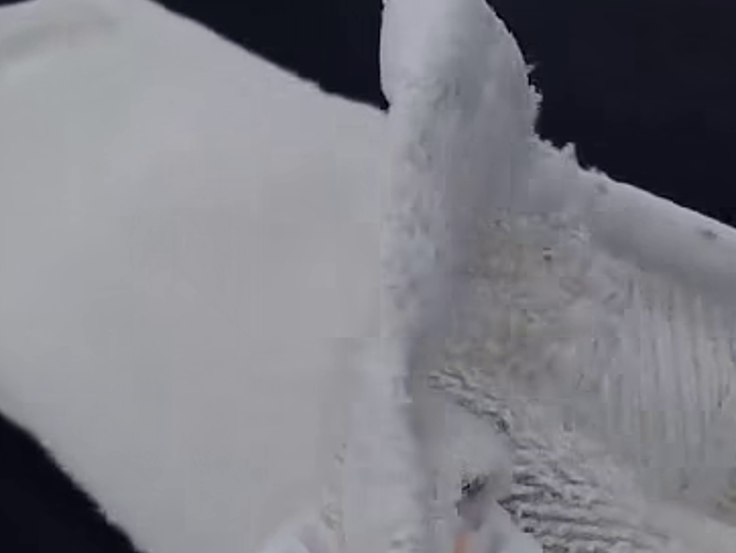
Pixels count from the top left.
In this picture, how far from the camera is the spot at <82, 486>? (Unit: millimeters) Roughly is fine. Return JSON.
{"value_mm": 239}
Need depth of the spot at <37, 507> from the camera. (Unit: millimeters) Roughly is fine. Return JSON.
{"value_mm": 244}
Based on this photo, what's the distance between the spot at <633, 114> and the spot at <541, 82>? (Unit: millimeters) Roughly is fine. Return JSON.
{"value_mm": 23}
Quick check: how far is the spot at <340, 59> from the spot at <9, 466>? (Unit: millimeters) Roughly is fine. Return JSON.
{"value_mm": 125}
From this vantage point, how far off is the spot at <586, 27>? (Unit: millimeters) Roughly is fine. Return JSON.
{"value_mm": 238}
Compute the depth of the spot at <633, 114> in camera coordinates. (Unit: millimeters) Roughly is fine. Return JSON.
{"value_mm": 223}
i need the depth for the spot at <9, 466>
(Unit: millimeters) Roughly is fine. Return JSON.
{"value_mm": 253}
From where this photo was taken, how far away is the spot at <541, 82>? (Unit: millimeters) Roughly is fine. Return JSON.
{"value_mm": 236}
